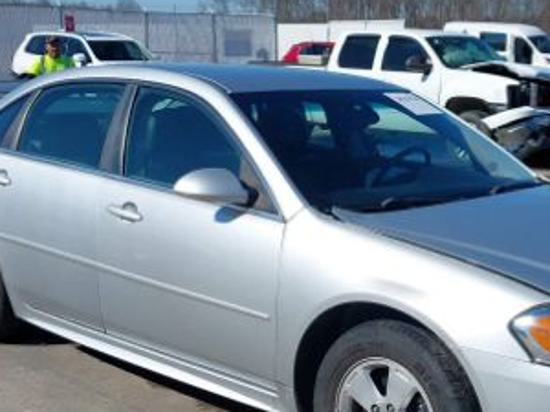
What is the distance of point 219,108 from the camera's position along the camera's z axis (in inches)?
171

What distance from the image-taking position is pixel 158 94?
4684 millimetres

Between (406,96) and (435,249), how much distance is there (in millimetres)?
1697

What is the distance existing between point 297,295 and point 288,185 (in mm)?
467

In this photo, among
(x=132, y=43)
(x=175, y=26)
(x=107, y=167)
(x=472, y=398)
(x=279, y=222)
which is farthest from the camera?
(x=175, y=26)

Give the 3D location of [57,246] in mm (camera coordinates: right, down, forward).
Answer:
(-1019, 192, 4894)

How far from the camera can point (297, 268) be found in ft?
12.3

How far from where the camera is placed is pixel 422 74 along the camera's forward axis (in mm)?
14641

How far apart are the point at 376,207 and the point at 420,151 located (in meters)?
0.76

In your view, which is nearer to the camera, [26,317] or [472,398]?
[472,398]

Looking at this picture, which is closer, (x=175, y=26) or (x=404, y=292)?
(x=404, y=292)

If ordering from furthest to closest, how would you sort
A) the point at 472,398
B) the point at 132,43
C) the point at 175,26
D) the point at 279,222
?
the point at 175,26
the point at 132,43
the point at 279,222
the point at 472,398

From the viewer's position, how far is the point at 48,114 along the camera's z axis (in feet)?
17.3

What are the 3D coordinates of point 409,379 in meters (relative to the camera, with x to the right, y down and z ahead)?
(0.45, 0.59, 3.37)

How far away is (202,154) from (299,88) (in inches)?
23.1

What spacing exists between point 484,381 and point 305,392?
2.97 ft

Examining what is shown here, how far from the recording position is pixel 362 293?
11.5ft

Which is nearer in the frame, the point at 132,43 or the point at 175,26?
the point at 132,43

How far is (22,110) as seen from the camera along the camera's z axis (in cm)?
545

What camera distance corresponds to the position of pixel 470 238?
3.56 metres

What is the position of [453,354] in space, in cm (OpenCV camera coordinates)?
(59, 49, 328)

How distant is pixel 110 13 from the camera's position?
3680cm

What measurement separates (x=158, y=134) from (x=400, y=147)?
1088 mm
